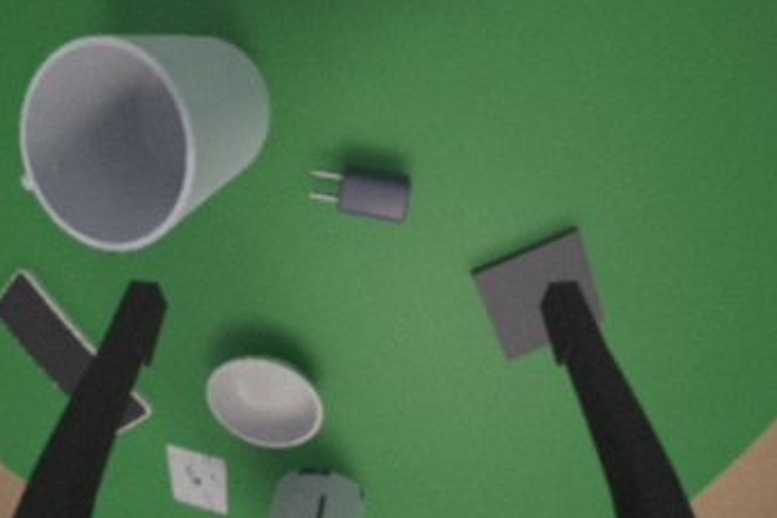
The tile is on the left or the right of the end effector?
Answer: right
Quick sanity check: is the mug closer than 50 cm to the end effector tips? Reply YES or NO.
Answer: YES
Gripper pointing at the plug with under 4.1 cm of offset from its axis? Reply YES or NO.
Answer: NO
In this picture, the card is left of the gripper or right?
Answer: left
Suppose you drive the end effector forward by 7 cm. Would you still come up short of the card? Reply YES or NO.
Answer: NO
